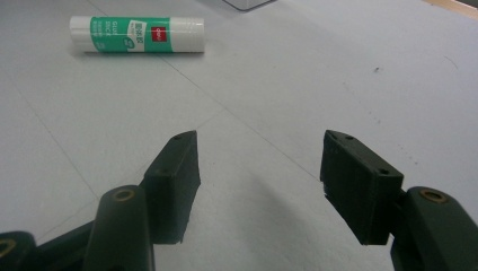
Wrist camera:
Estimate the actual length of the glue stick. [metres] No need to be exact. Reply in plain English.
0.09 meters.

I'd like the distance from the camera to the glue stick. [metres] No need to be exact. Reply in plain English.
The camera is 0.18 meters from the glue stick.

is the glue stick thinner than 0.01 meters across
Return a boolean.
False

